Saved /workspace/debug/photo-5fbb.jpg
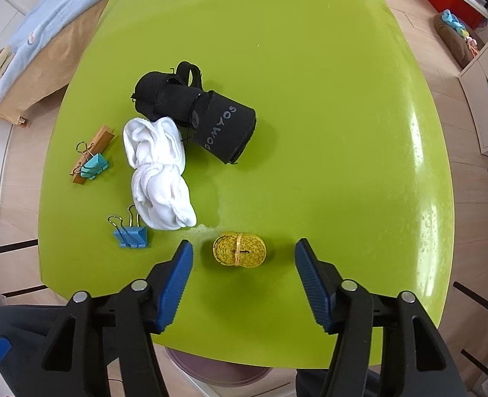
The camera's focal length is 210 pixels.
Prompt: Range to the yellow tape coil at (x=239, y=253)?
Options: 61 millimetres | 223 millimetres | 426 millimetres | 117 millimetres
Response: 117 millimetres

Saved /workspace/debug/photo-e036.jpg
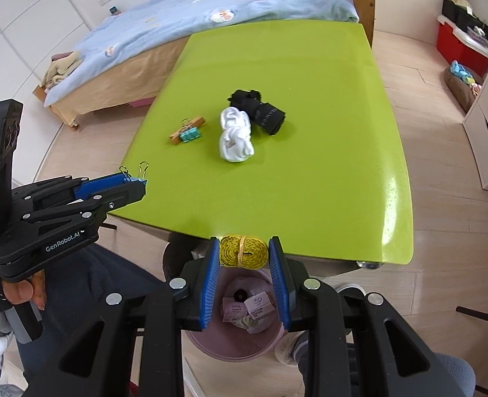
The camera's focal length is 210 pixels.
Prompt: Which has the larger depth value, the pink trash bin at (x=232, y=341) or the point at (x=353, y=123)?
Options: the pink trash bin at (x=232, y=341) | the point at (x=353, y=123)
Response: the pink trash bin at (x=232, y=341)

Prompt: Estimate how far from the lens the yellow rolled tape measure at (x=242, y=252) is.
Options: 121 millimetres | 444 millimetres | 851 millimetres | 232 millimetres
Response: 121 millimetres

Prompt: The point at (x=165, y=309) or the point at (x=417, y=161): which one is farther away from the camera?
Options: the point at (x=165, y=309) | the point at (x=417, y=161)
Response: the point at (x=417, y=161)

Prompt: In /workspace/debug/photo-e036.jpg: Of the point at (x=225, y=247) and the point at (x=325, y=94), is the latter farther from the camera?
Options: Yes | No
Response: Yes

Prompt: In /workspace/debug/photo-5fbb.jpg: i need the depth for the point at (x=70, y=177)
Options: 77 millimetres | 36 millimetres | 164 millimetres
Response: 164 millimetres

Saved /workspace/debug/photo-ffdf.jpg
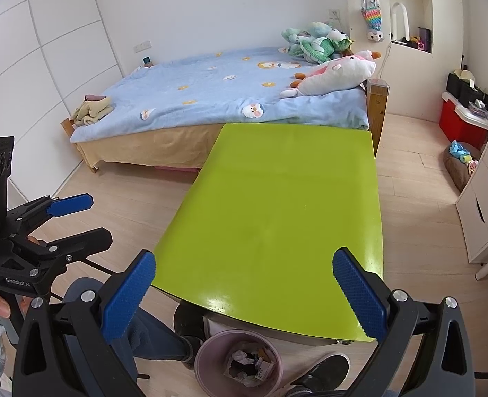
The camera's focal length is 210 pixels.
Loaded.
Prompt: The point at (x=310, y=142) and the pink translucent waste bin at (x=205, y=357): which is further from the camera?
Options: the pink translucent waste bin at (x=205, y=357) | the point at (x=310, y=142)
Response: the point at (x=310, y=142)

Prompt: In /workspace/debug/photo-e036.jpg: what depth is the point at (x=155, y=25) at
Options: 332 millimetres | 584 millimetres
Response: 584 millimetres

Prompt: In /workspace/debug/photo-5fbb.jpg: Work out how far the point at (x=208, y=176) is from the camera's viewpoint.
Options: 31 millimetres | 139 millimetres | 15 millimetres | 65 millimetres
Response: 139 millimetres

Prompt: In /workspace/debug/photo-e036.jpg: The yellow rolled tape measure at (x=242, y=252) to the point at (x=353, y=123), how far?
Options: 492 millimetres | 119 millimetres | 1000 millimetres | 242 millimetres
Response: 242 millimetres

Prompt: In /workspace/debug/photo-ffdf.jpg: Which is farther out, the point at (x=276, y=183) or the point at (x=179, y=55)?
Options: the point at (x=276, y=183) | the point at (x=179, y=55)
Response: the point at (x=179, y=55)

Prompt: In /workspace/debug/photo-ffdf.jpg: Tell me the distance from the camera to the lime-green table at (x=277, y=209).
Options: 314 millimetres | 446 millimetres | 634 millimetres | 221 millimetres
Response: 446 millimetres

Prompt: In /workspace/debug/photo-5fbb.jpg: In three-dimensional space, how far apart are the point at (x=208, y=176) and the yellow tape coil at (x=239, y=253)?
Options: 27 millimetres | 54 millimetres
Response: 54 millimetres

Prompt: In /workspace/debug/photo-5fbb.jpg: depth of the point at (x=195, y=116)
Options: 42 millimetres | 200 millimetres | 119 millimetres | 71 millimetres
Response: 119 millimetres

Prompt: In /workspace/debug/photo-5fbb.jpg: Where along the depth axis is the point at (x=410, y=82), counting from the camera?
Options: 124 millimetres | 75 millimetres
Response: 124 millimetres

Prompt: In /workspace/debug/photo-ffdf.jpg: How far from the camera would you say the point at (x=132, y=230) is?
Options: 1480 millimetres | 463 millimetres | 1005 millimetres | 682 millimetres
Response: 1005 millimetres

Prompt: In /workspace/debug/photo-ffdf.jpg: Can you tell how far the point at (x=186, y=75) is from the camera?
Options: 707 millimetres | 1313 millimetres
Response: 1313 millimetres

